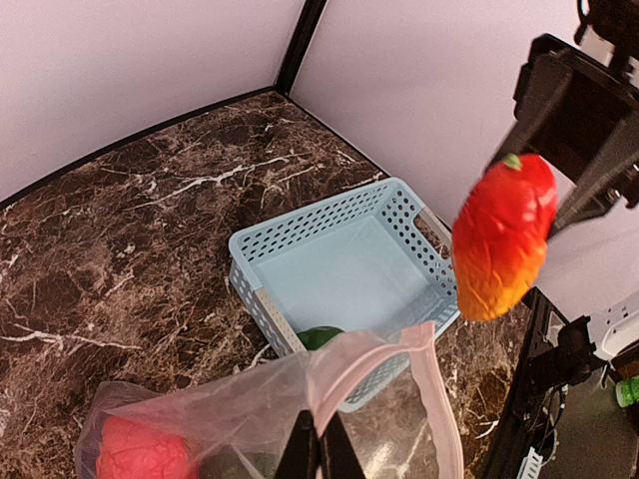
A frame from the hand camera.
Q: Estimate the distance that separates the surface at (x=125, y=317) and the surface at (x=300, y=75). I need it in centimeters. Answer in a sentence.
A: The distance of the surface at (x=125, y=317) from the surface at (x=300, y=75) is about 63.2 cm.
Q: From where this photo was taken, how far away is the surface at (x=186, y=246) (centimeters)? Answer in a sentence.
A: The distance between the camera and the surface at (x=186, y=246) comes out to 40.8 cm.
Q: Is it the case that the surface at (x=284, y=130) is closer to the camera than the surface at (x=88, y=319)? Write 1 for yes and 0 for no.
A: 0
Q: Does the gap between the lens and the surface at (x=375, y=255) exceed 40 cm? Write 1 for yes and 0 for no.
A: 1
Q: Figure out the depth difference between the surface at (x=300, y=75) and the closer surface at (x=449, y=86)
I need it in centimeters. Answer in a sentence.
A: Behind the surface at (x=449, y=86), at a greater camera distance, sits the surface at (x=300, y=75), by 17.9 cm.
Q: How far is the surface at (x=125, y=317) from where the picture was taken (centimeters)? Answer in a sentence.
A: From where the picture was taken, the surface at (x=125, y=317) is about 33.1 cm away.
